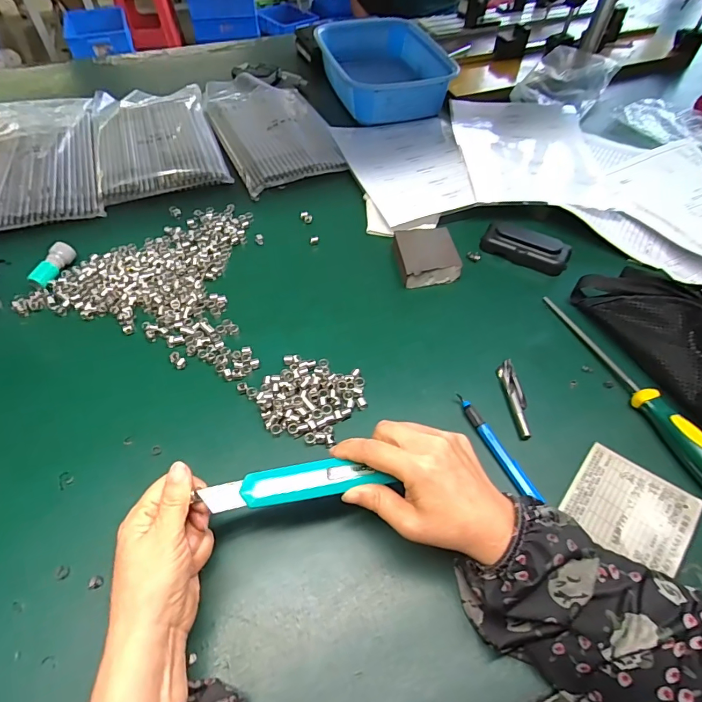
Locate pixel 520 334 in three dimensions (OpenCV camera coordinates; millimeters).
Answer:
(192, -19, 485)

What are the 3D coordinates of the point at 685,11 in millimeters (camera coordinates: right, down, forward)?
(773, -787, 991)

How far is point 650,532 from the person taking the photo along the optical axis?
13.84 inches

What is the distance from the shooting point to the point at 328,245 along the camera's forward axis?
578 millimetres

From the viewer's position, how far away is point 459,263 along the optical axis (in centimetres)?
51.6

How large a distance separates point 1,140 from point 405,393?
0.745m

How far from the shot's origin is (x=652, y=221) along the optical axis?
0.629 meters

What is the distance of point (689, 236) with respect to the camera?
57.9 centimetres

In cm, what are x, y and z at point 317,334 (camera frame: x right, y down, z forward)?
(-3.8, -1.9, 48.8)

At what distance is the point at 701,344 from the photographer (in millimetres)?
427

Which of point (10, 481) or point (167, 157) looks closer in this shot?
point (10, 481)

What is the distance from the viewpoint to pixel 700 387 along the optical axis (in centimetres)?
40.7

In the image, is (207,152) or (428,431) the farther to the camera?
(207,152)

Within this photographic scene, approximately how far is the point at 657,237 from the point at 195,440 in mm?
648

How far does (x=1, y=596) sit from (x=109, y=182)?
0.536 m

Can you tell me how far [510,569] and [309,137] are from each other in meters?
0.676

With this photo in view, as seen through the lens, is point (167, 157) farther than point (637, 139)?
No

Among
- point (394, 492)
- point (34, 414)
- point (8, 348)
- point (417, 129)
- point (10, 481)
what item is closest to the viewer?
point (394, 492)

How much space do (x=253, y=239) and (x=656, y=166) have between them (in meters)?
0.622

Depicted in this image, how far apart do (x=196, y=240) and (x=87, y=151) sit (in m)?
0.292

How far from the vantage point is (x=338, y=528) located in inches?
13.80

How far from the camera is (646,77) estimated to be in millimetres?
1014

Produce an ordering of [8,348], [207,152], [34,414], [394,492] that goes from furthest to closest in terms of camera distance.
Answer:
1. [207,152]
2. [8,348]
3. [34,414]
4. [394,492]
